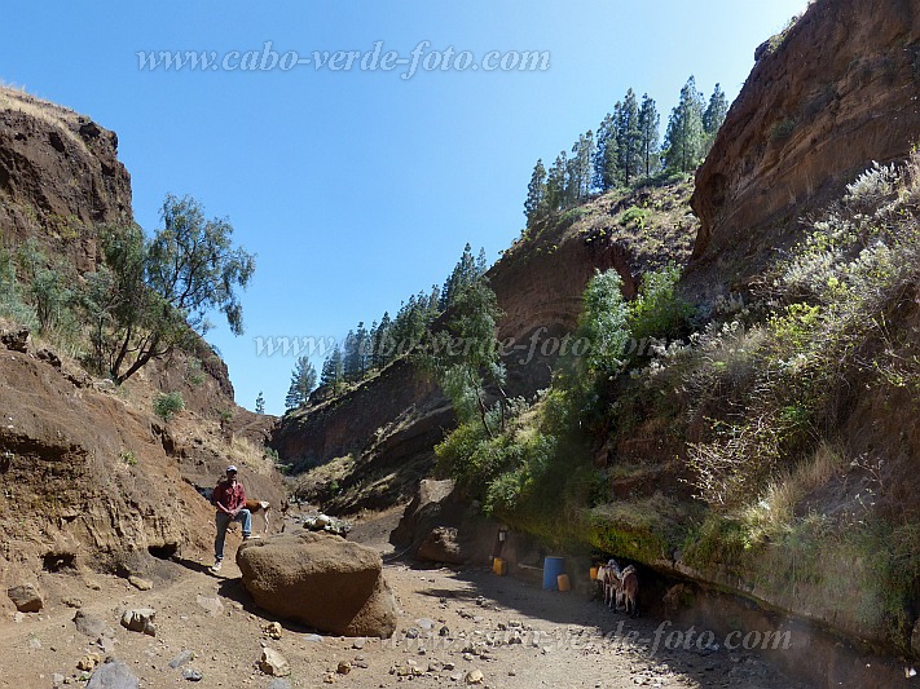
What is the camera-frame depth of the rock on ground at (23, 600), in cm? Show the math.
Edges: (8, 597), (42, 597)
Physical size across the line of sight ≈ 30.7 cm
Size in the image = 42 − 8 = 34 px
Focal length ≈ 610 px
Depth = focal length × physical size ÷ size in the image = 610 × 30.7 ÷ 34 = 550.8 cm
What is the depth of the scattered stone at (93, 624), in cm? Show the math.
Edges: (72, 619), (109, 630)
Physical size across the line of sight ≈ 35.0 cm
Size in the image = √((109 − 72)² + (630 − 619)²) = 39 px
Depth = focal length × physical size ÷ size in the image = 610 × 35.0 ÷ 39 = 547.4 cm
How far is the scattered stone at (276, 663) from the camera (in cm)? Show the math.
Edges: (259, 667), (289, 667)
Physical size across the line of sight ≈ 31.1 cm
Size in the image = 289 − 259 = 30 px
Depth = focal length × physical size ÷ size in the image = 610 × 31.1 ÷ 30 = 632.4 cm
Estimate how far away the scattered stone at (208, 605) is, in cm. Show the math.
Edges: (196, 603), (224, 608)
Physical size across the line of sight ≈ 33.9 cm
Size in the image = √((224 − 196)² + (608 − 603)²) = 28 px
Depth = focal length × physical size ÷ size in the image = 610 × 33.9 ÷ 28 = 738.5 cm
